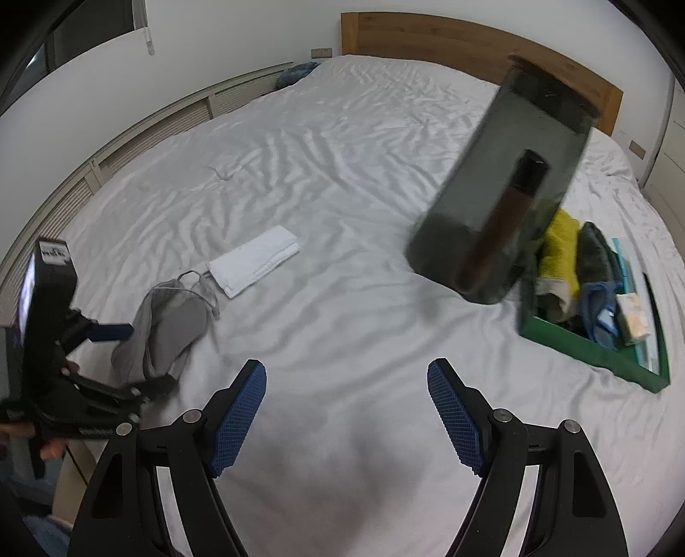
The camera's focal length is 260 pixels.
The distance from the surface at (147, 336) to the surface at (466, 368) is 31.0 cm.
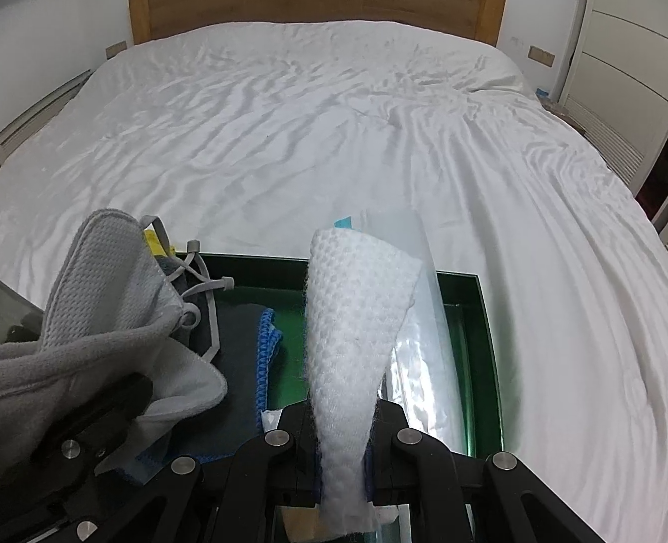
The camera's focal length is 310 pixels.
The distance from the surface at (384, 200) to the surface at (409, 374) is 18.8 cm.
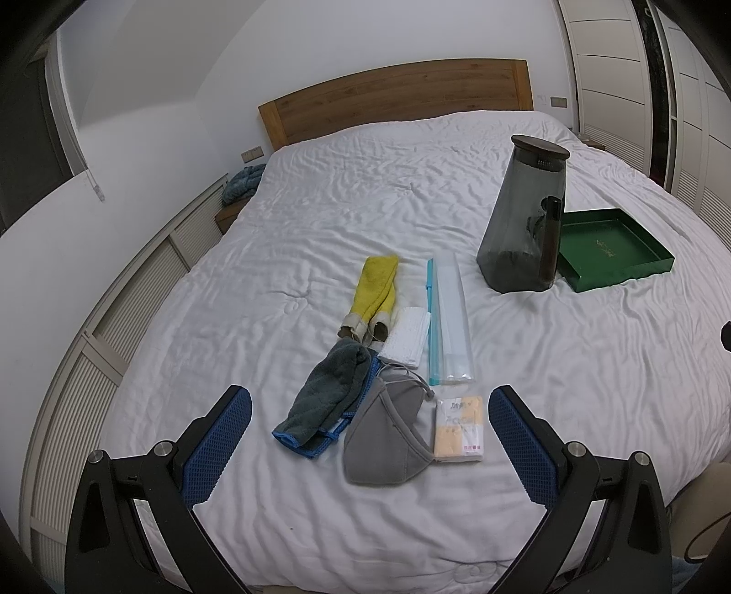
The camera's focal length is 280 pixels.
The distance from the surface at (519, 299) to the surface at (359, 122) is 154.0 cm.
